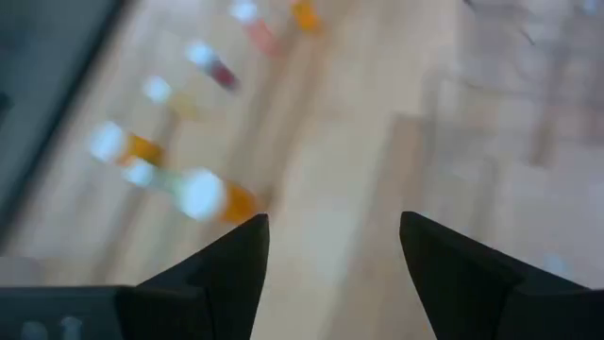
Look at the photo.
Less than 30 in between the lens and the spot at pixel (440,93)?
yes
Less than 8 in between the lens and the spot at pixel (348,144)?
no
Less than 6 in between the lens and the spot at pixel (368,47)?
no
Less than 4.9 in between the lens and the spot at pixel (561,69)?
no
Less than 20 in between the lens and the spot at pixel (315,207)?
yes
Less than 20 in between the lens and the spot at pixel (329,322)?
yes
Measure how far the spot at pixel (561,69) and the spot at pixel (315,207) are from each other. Measure in inches.
10.0 in
Straight-line distance, the spot at pixel (394,276) to the spot at pixel (368,47)? Measure in inches.
9.5 in
